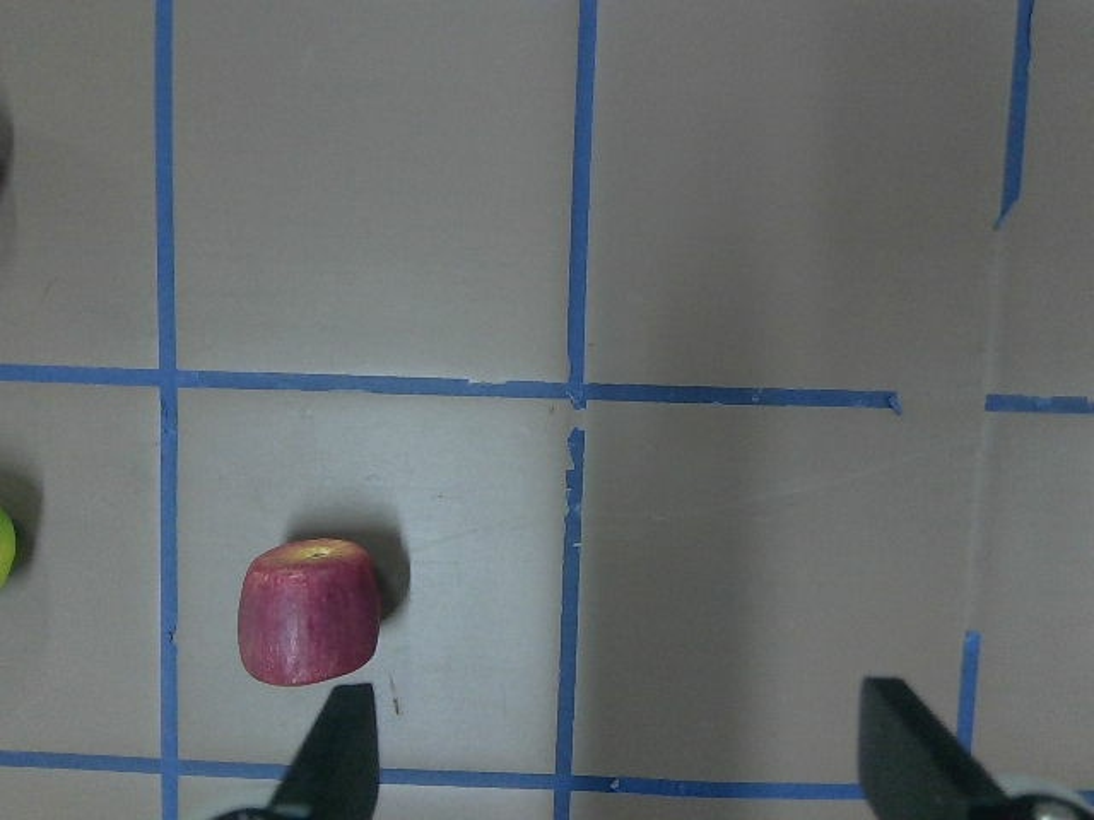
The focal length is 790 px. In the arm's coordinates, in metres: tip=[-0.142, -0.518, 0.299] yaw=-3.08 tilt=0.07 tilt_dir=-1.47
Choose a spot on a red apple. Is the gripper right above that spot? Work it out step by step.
Red apple: at (310, 612)
Going straight down, the gripper lands at: (578, 489)
Gap right in the image ≈ -0.139 m
Gap up in the image ≈ -0.052 m
Image right, in the arm's axes = (cos(yaw), sin(yaw)) = (cos(-3.08), sin(-3.08)) = (-0.998, -0.062)
Image up, in the arm's axes = (-sin(yaw), cos(yaw)) = (0.062, -0.998)
Move = gap right × image right + gap up × image up = -0.139 × (-0.998, -0.062) + (-0.052) × (0.062, -0.998) = (0.135, 0.061) m
Target = tip + move = (-0.142, -0.518) + (0.135, 0.061) = (-0.007, -0.457) m
Length of the move = √(0.135² + 0.061²) = 0.148 m
Lined up (within 0.02 m)? 0.148 ≥ 0.02, so no
